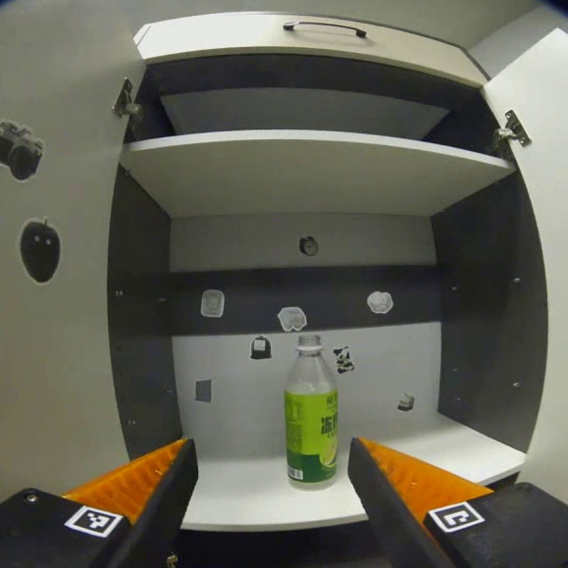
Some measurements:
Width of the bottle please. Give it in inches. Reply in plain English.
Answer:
It measures about 2.2 inches.
